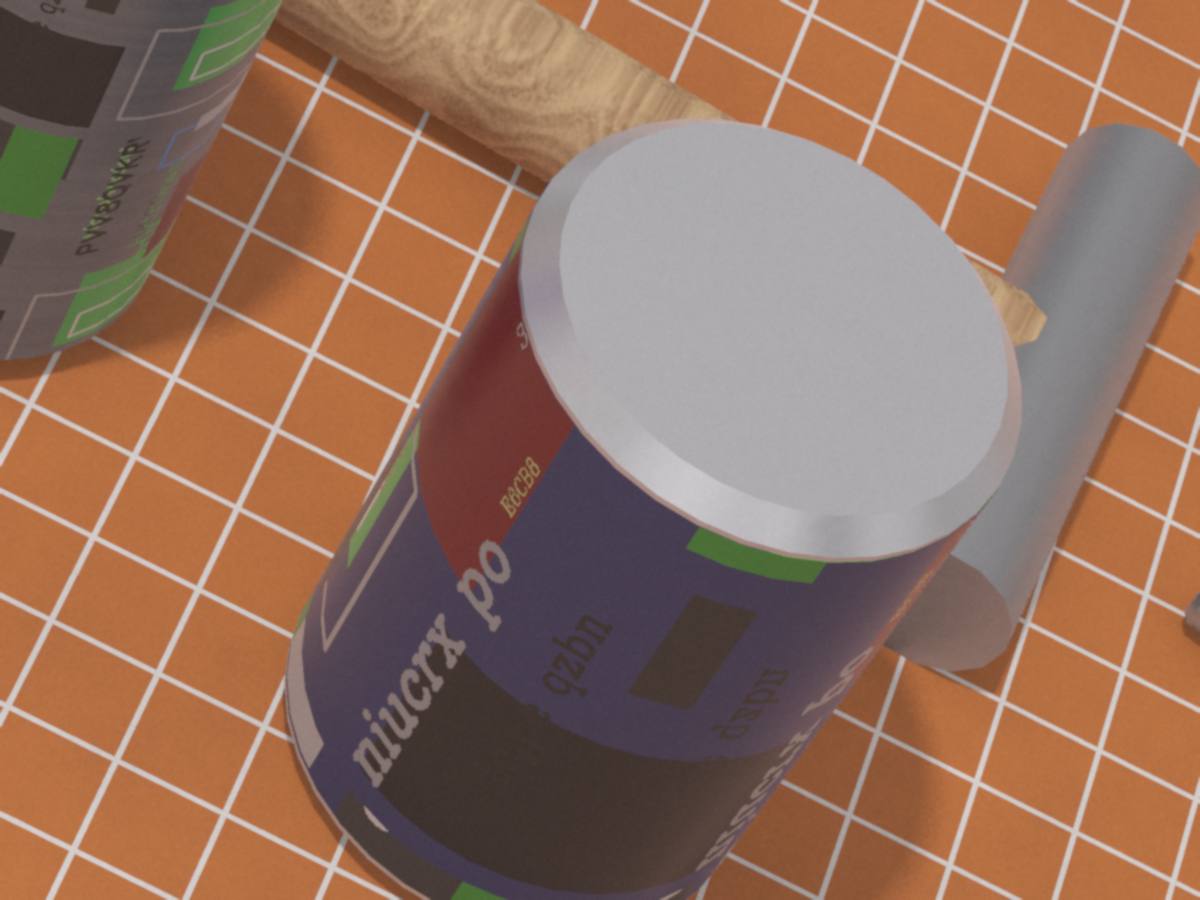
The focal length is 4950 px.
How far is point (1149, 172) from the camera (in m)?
0.840
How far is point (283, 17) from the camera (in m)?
0.812
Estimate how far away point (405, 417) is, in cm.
78.4
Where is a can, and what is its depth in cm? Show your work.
Position in the image: (650, 519)
Edge pixels: (420, 404), (869, 662)
Size in pixels = sqrt((869 - 420)^2 + (662 - 404)^2) = 518 px
Actual size ≈ 7.3 cm
Distance = focal length * actual size / size in pixels = 4950 * 7.3 / 518 = 69.8 cm
